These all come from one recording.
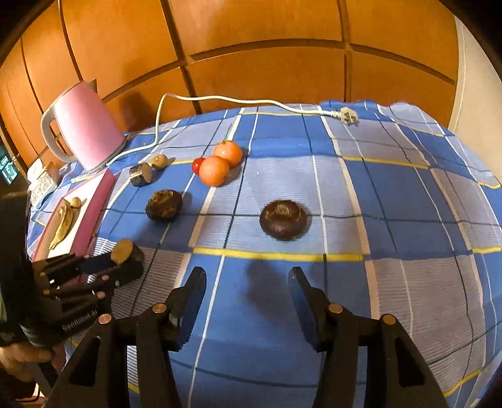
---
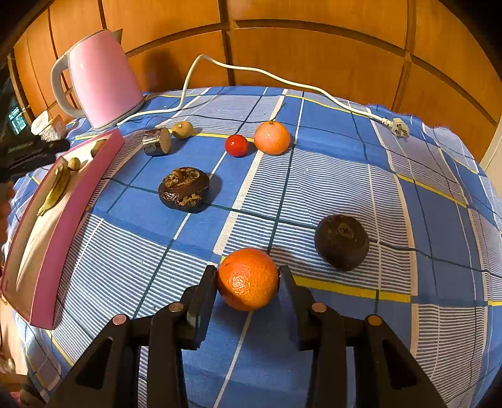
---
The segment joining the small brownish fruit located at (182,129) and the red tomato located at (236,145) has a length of 3.4 in.
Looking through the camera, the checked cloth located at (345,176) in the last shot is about 7.3 in away.
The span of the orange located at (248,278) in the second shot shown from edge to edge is 1.4 in.
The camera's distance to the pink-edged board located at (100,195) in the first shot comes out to 10.2 in.
